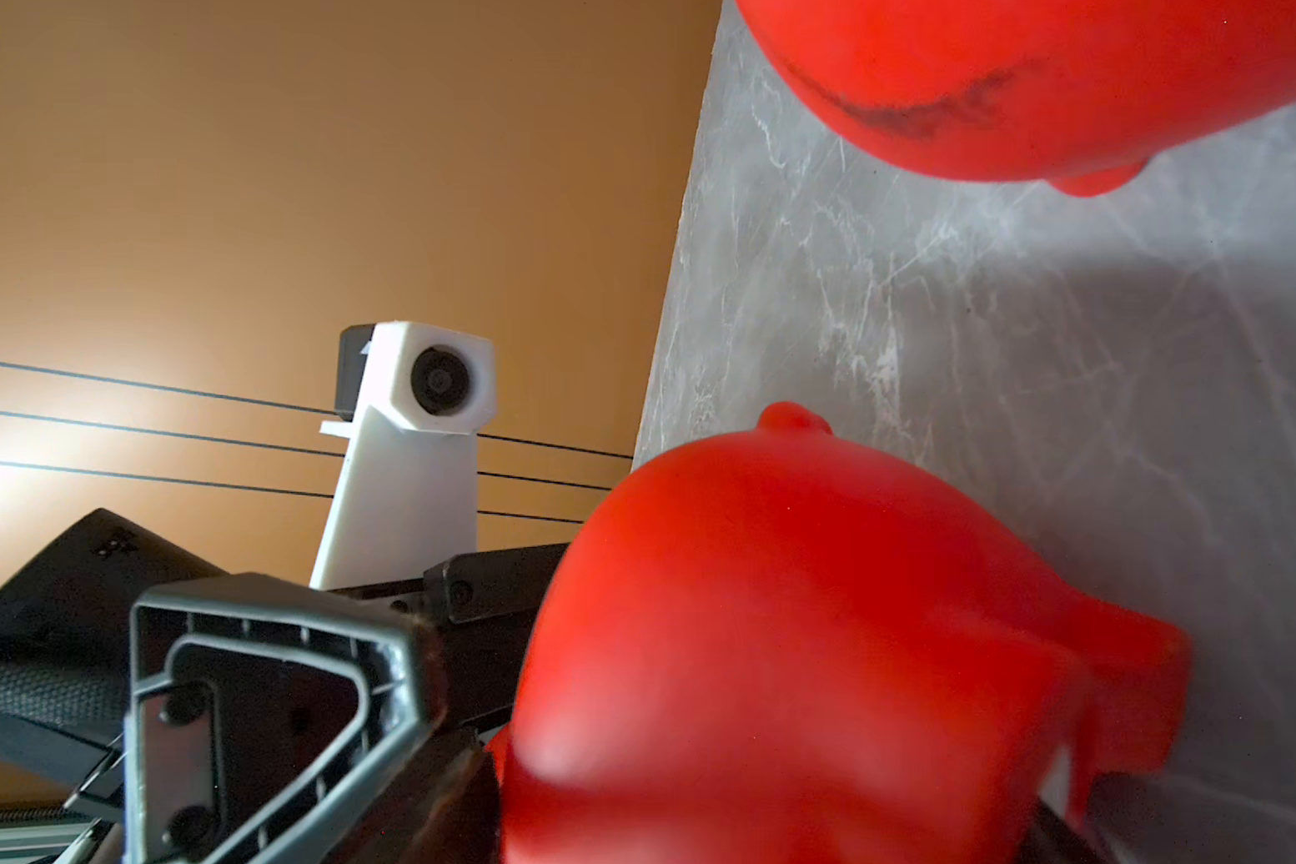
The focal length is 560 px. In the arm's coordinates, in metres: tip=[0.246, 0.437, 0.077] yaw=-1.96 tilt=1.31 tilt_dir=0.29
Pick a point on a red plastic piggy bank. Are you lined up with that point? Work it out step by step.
Red plastic piggy bank: pixel (972, 73)
Spot straight below the gripper: (1021, 769)
Error right in the picture ≈ 0.068 m, after correcting for the viewing angle (in raw pixels, the point is left of the landing spot)
Error up in the picture ≈ 0.077 m
Picture right, in the arm's axes = (cos(yaw), sin(yaw)) = (cos(-1.96), sin(-1.96)) = (-0.379, -0.925)
Picture up, in the arm's axes = (-sin(yaw), cos(yaw)) = (0.925, -0.379)
Move = error right · picture right + error up · picture up = 0.068 · (-0.379, -0.925) + 0.077 · (0.925, -0.379) = (0.045, -0.092) m
Target = tip + move = (0.246, 0.437) + (0.045, -0.092) = (0.291, 0.345) m
Length of the move = √(0.045² + (-0.092)²) = 0.102 m
Lined up (within 0.02 m)? 0.102 ≥ 0.02, so no
